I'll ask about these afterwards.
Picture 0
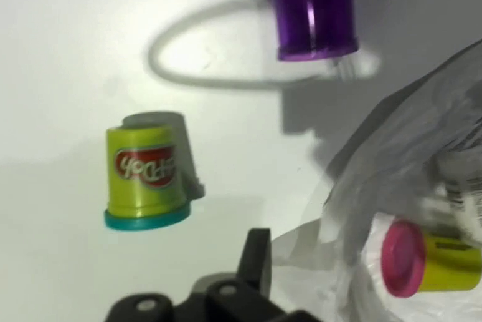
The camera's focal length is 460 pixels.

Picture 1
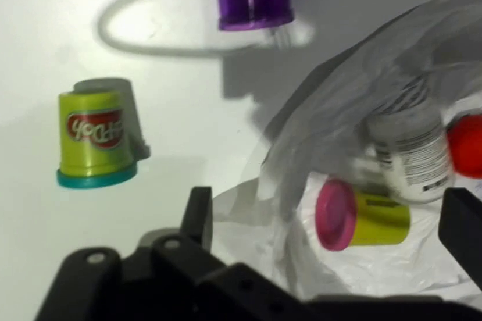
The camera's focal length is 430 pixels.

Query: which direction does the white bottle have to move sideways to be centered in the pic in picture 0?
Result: left
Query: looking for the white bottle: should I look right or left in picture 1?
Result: right
